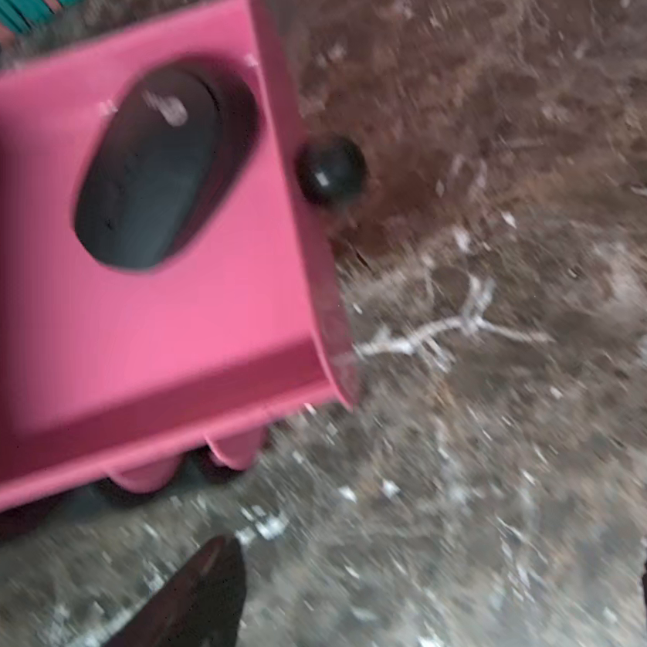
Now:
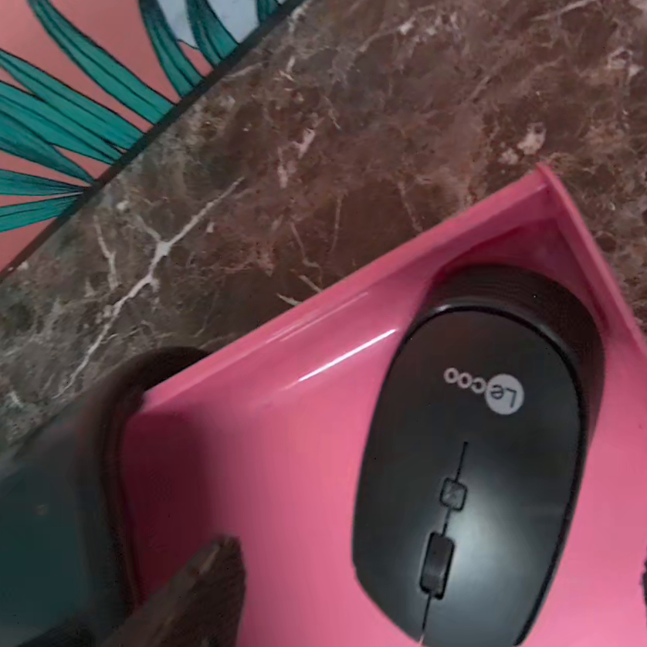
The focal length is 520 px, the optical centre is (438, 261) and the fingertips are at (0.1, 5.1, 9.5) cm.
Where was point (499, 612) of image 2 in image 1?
[145, 239]
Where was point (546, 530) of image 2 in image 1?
[180, 192]
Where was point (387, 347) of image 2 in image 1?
[125, 92]
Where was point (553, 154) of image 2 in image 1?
[349, 63]
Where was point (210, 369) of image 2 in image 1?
[22, 78]
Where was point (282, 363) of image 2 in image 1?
[61, 100]
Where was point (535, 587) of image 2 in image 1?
[169, 227]
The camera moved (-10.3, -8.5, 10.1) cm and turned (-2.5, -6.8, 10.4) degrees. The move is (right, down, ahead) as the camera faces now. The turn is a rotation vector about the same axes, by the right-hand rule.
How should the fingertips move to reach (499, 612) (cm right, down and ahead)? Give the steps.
Same point in image 1: (145, 239)
Lens distortion: small, but non-square pixels can throw off triangulation
Estimated depth: about 12.0 cm
Right of the camera: about 1.4 cm
Down from the camera: about 7.6 cm
From the fingertips = (right, down, depth) - fingertips = (1.4, 7.6, 12.0) - (0.1, 5.1, 9.5) = (1.3, 2.5, 2.5) cm
Between the fingers? no
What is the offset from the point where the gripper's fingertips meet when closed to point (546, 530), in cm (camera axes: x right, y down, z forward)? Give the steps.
Same point in image 1: (180, 192)
Lens distortion: small, but non-square pixels can throw off triangulation
Estimated depth: about 11.7 cm
Right of the camera: about 2.4 cm
Down from the camera: about 5.6 cm
From the fingertips = (right, down, depth) - fingertips = (2.4, 5.6, 11.7) - (0.1, 5.1, 9.5) = (2.3, 0.5, 2.2) cm
Between the fingers? no
